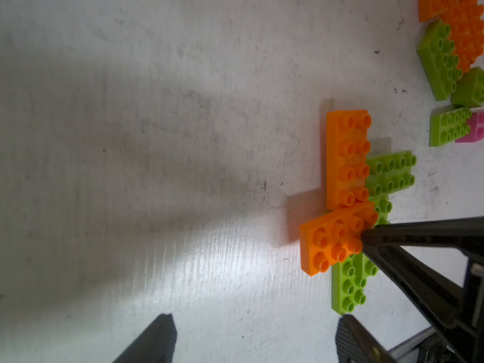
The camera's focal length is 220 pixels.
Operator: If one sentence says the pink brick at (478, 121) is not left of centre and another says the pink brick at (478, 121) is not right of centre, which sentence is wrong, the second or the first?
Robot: The second
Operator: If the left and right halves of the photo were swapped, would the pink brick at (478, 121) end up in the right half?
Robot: No
